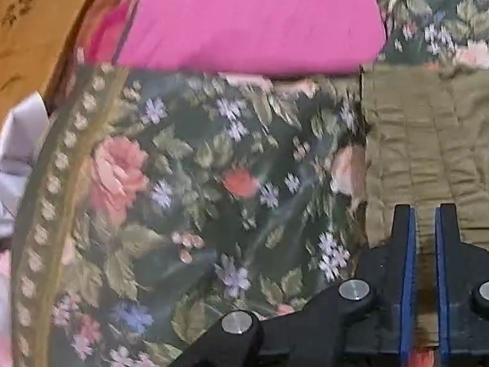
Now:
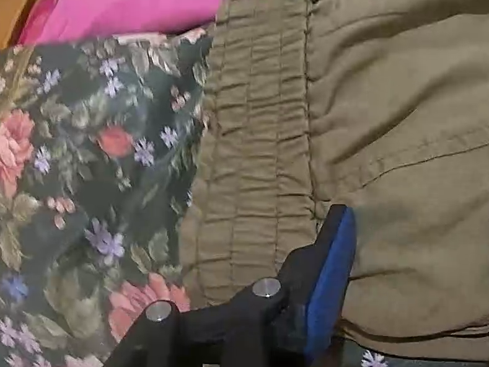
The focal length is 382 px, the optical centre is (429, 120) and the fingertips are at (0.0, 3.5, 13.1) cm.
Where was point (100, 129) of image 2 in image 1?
[225, 170]
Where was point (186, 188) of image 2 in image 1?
[319, 232]
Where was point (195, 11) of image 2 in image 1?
[298, 61]
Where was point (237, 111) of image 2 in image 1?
[400, 181]
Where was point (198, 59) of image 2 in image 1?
[315, 113]
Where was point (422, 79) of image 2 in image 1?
out of view
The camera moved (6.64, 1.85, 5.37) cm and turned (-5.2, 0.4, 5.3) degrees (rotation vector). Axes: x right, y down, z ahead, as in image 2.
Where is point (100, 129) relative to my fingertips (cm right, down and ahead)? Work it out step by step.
Same point in image 1: (225, 170)
Lens distortion: too large to triangulate
Depth: about 16.3 cm
Right of the camera: about -19.4 cm
Down from the camera: about 0.6 cm
From the fingertips = (right, down, depth) - fingertips = (-19.4, 0.6, 16.3) - (0.0, 3.5, 13.1) = (-19.4, -2.9, 3.2) cm
Would the fingertips close on that exact spot? no
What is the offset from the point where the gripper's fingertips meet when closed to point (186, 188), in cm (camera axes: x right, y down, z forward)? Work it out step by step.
Same point in image 1: (319, 232)
Lens distortion: too large to triangulate
Depth: about 17.4 cm
Right of the camera: about -13.1 cm
Down from the camera: about 3.7 cm
From the fingertips = (right, down, depth) - fingertips = (-13.1, 3.7, 17.4) - (0.0, 3.5, 13.1) = (-13.1, 0.2, 4.3) cm
Would the fingertips close on that exact spot? no
